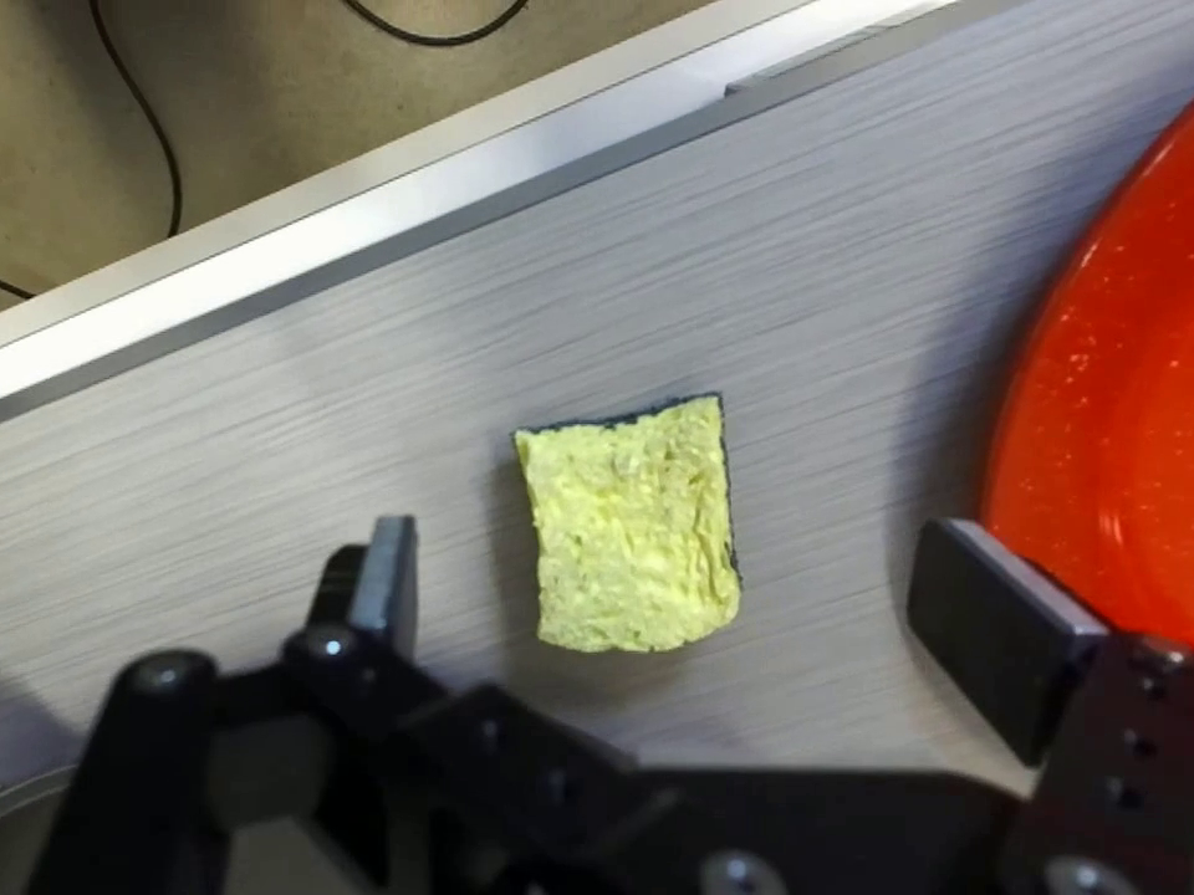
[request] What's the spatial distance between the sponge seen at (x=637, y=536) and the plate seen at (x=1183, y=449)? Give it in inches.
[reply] 5.6 inches
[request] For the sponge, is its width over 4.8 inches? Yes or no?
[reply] no
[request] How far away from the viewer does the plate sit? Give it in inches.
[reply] 9.3 inches
